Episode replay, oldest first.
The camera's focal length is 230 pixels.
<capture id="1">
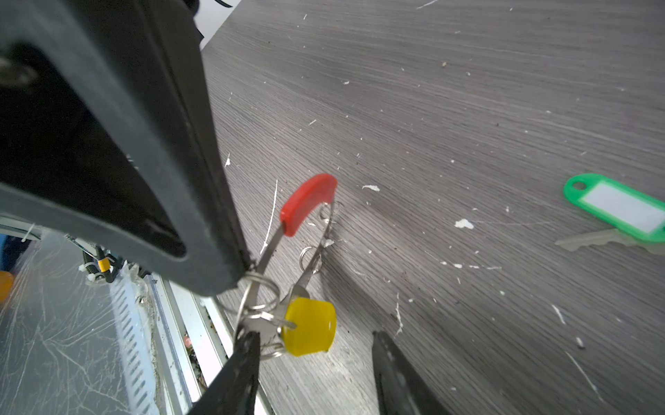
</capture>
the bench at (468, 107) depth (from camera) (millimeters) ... 194
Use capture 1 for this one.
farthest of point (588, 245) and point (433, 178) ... point (433, 178)
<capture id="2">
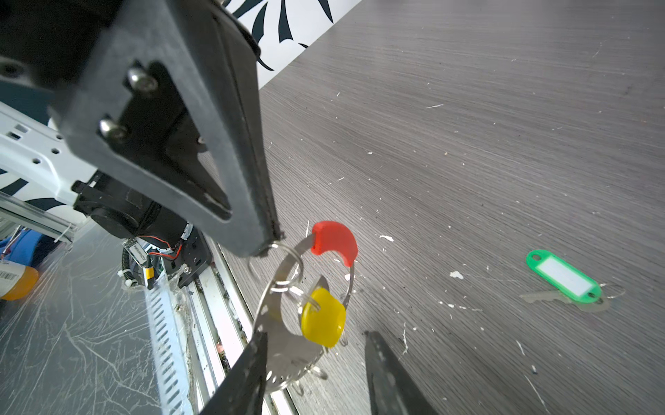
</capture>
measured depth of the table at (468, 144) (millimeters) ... 293
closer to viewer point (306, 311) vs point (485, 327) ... point (306, 311)
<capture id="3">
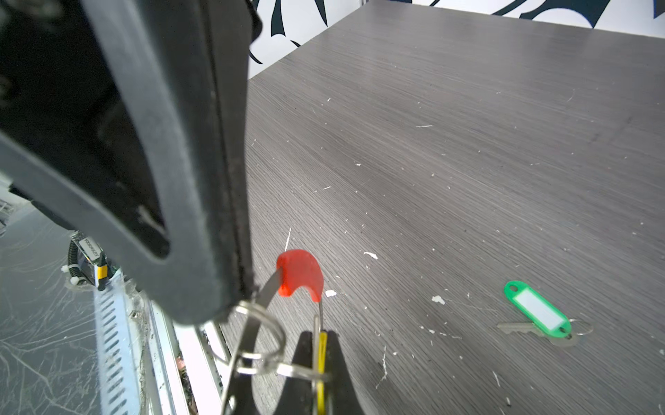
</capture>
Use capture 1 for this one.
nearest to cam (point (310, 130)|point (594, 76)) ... point (594, 76)
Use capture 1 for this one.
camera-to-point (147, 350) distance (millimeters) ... 249
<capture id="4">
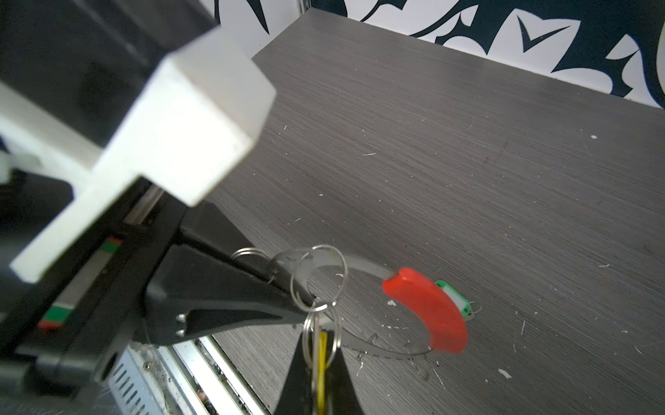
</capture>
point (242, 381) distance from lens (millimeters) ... 302
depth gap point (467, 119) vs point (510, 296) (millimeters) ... 133
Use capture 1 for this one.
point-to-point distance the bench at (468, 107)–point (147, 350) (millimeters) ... 382
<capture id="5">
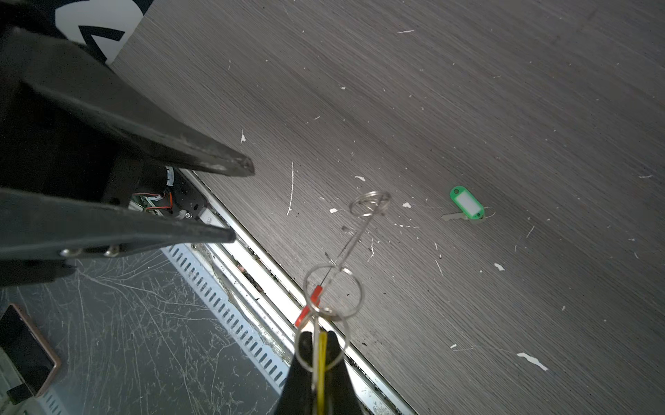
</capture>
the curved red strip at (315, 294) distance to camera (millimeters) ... 347
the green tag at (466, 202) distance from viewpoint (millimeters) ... 311
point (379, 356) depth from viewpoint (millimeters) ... 326
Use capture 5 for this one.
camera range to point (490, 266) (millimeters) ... 305
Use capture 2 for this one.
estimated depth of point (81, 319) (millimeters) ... 386
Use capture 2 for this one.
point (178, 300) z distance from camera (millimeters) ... 329
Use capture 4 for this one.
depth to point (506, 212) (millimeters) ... 346
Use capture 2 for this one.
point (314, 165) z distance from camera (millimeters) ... 379
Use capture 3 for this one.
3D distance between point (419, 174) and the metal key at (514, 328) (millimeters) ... 179
